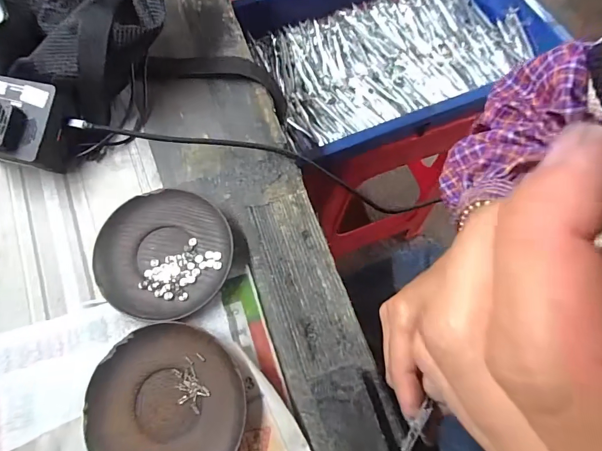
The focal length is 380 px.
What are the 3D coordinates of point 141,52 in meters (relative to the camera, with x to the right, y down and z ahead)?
(-0.156, -0.169, 0.349)

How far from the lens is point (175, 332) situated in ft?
0.968

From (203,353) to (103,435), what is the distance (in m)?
0.092

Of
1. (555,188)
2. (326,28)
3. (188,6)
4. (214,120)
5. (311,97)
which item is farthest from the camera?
(326,28)

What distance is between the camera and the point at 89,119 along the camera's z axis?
341 mm

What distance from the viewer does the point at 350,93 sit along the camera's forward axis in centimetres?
55.0

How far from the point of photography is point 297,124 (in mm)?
513

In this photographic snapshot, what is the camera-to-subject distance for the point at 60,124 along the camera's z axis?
324 millimetres

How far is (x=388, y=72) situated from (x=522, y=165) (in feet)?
0.964

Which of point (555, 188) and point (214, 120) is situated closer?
point (555, 188)

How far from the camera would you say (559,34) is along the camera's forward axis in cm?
57.7

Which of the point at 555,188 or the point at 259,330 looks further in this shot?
the point at 259,330

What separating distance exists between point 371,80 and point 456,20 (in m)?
0.190

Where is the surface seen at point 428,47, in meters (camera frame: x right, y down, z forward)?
(0.185, -0.266, 0.593)

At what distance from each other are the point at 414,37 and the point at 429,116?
0.182 metres

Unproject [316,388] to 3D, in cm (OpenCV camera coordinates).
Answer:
(0.9, 12.0, 29.1)

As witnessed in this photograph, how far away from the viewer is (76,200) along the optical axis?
34.2 centimetres

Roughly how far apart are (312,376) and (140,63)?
12.91 inches

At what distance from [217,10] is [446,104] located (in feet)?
0.996

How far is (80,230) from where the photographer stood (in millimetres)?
334

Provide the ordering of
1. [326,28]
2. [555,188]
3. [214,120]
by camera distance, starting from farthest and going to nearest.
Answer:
[326,28]
[214,120]
[555,188]

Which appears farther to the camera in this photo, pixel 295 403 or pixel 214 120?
pixel 214 120

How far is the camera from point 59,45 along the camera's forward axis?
32.7 cm
